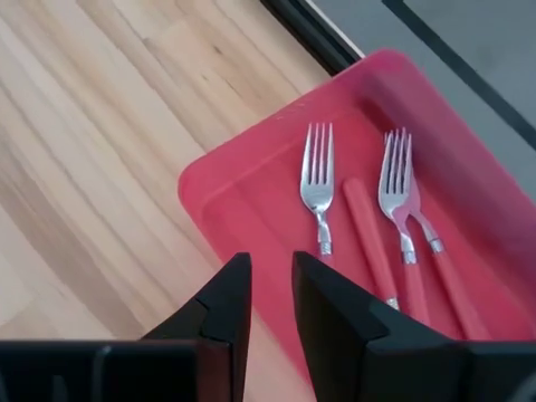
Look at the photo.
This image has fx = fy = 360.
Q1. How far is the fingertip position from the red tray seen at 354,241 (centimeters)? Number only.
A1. 18.6

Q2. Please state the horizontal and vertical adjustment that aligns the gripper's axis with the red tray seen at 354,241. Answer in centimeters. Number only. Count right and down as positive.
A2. (7.6, 7.0)

